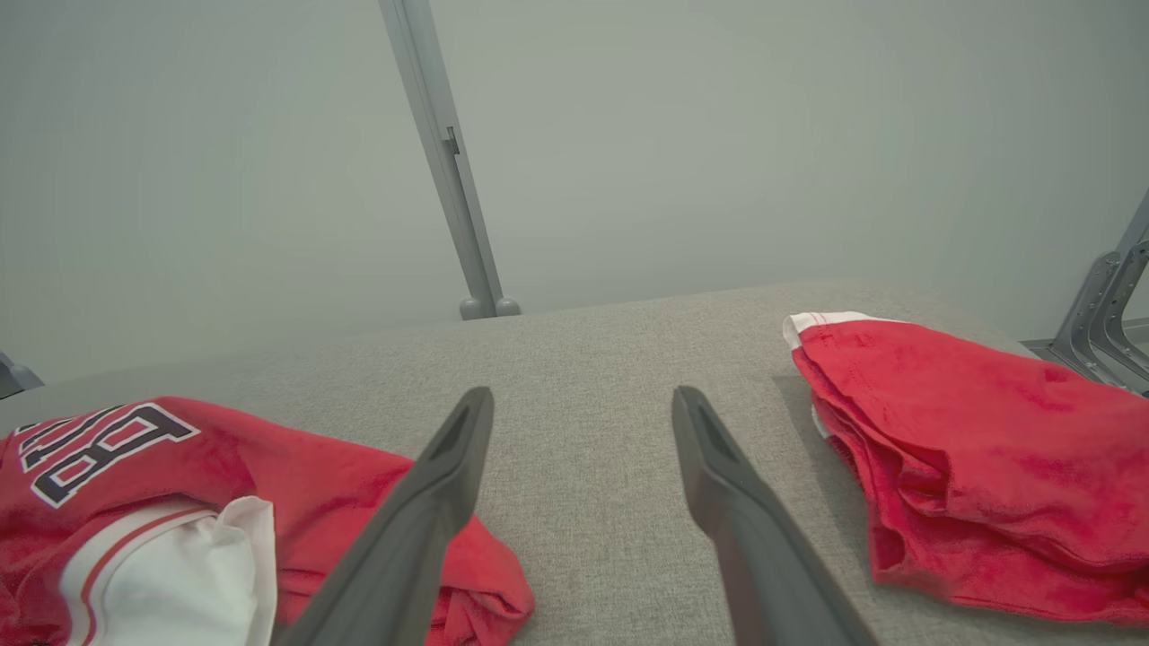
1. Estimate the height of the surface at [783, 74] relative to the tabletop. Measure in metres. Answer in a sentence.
Its height is 0.163 m.
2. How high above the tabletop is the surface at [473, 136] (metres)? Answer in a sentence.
It's 0.135 m up.
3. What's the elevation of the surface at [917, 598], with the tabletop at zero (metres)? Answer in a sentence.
Its height is 0.000 m.
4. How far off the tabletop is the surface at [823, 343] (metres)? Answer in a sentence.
Its height is 0.044 m.
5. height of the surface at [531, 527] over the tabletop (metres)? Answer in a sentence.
Its height is 0.000 m.
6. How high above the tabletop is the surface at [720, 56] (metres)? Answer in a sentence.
Its height is 0.190 m.
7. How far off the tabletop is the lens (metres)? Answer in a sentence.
It's 0.188 m up.
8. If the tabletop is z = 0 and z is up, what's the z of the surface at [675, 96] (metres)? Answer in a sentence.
It's 0.152 m up.
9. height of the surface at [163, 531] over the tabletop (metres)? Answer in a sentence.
It's 0.047 m up.
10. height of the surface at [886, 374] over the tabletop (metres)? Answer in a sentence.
It's 0.042 m up.
